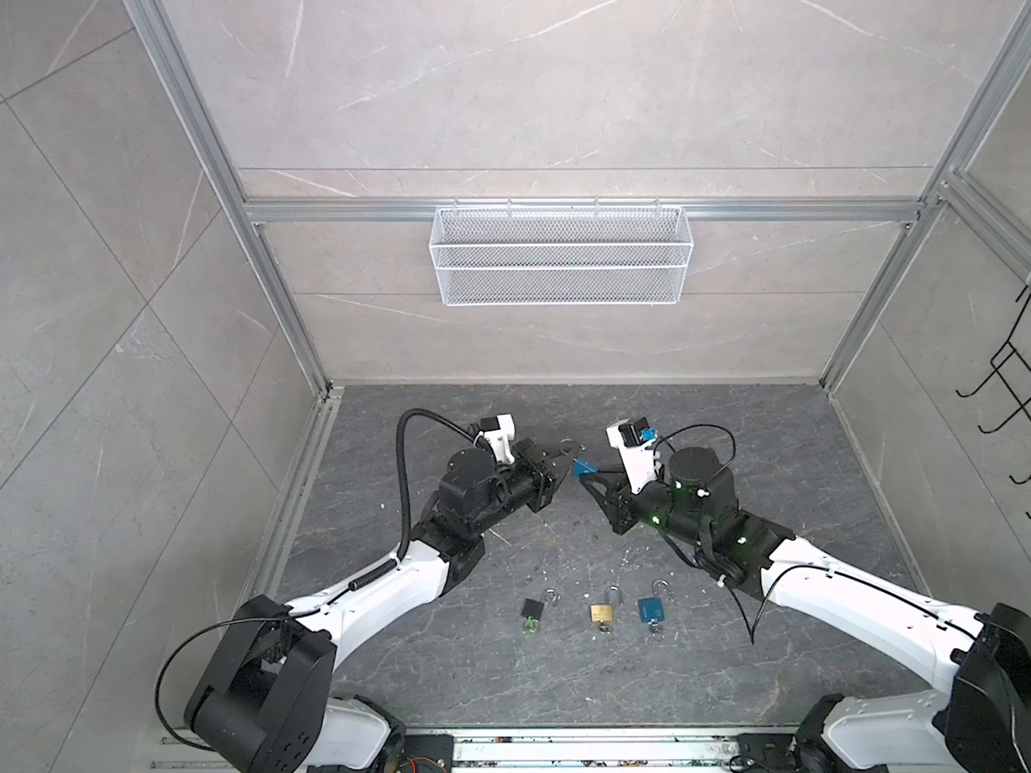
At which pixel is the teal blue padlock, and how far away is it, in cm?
(651, 607), 89.4 cm
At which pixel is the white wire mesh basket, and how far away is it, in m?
(474, 266), 0.956 m
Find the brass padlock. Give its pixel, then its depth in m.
(603, 611), 0.892 m
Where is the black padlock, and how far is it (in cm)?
(531, 610), 88.6 cm
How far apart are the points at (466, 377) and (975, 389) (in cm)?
96.8
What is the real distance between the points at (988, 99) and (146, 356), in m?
1.281
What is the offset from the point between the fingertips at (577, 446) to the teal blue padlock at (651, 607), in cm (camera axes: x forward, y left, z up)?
10.9, -12.9, -27.4
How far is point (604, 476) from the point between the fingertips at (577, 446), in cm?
8.5
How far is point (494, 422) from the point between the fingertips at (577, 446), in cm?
12.6
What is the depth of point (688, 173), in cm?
90.2
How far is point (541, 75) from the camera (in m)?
0.786
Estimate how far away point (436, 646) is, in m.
0.860
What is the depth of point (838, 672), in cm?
83.3
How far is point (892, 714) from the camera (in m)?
0.555
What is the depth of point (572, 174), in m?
0.899
